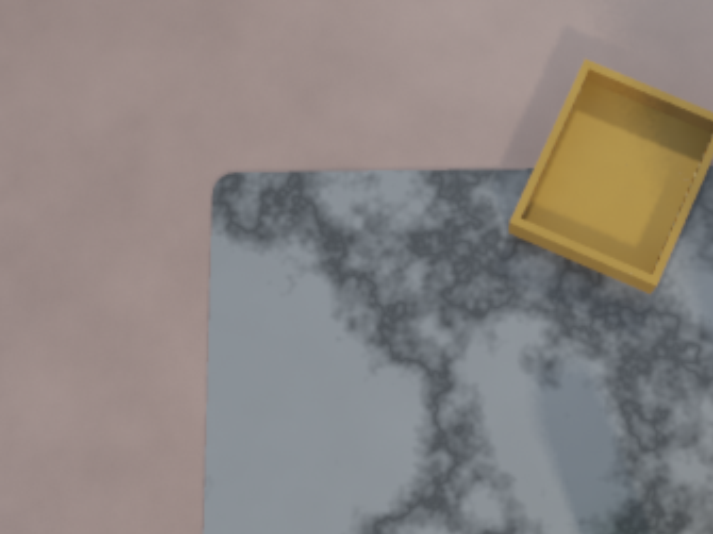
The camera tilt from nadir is 16 deg.
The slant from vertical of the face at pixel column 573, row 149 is 90 deg.
